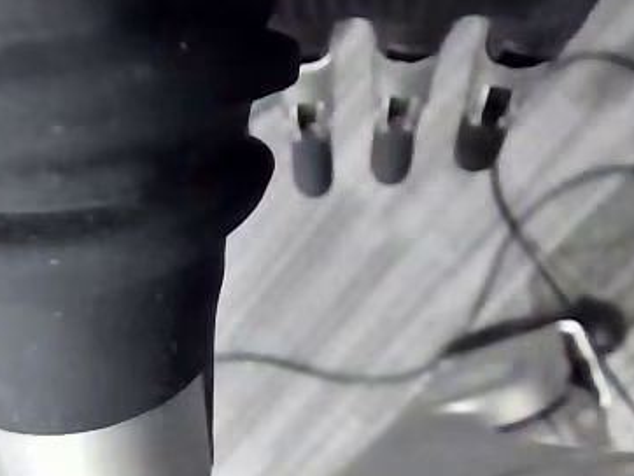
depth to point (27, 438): 3.5 in
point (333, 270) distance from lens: 24.1 in
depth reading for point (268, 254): 25.4 in
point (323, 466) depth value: 24.0 in
